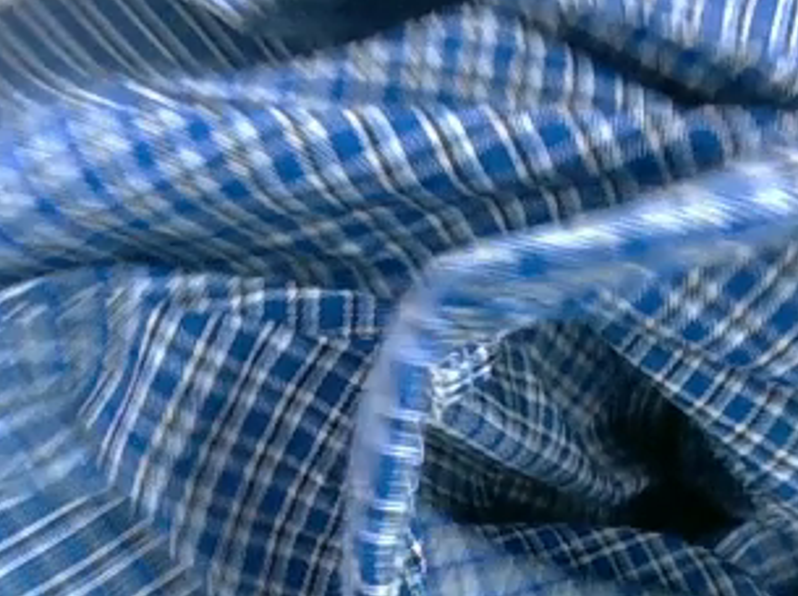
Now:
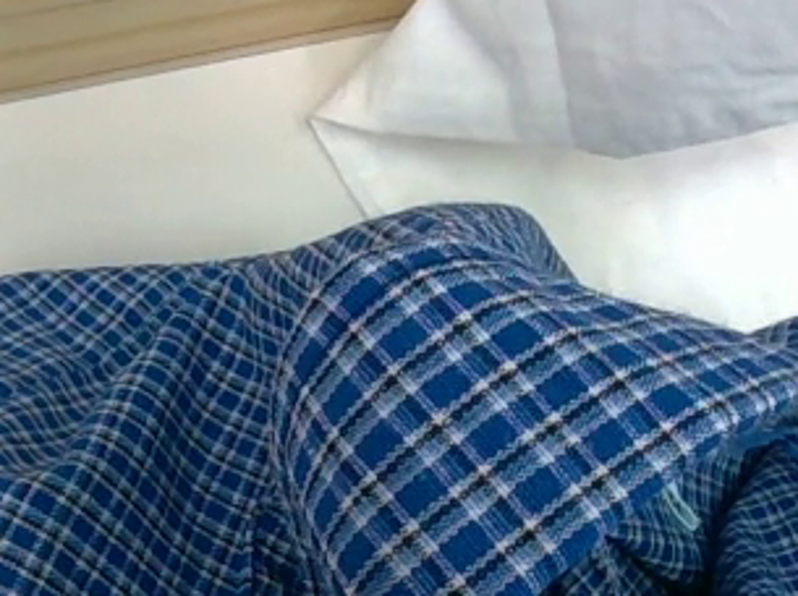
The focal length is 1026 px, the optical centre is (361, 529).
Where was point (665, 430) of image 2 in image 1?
moved
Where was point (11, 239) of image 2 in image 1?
out of view
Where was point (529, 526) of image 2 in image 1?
moved
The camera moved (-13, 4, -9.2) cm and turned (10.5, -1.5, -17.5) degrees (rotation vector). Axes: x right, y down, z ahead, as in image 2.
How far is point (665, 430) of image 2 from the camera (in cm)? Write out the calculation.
In image 1: it moved, so can't triangulate
Depth: about 11.0 cm
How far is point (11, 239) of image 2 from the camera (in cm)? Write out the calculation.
In image 1: out of view, so can't triangulate
Depth: about 29.0 cm
